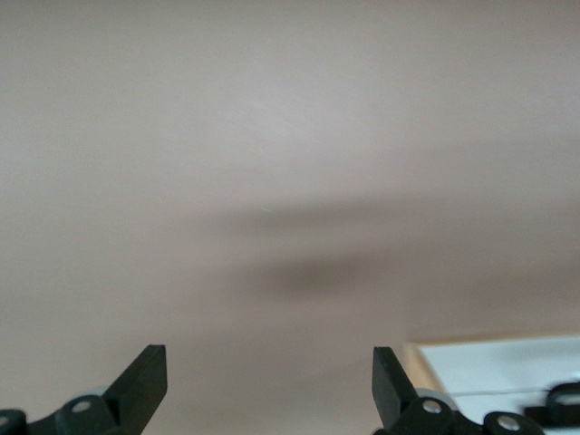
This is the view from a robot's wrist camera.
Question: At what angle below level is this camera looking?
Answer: 80°.

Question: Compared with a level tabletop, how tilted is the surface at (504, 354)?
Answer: 88°.

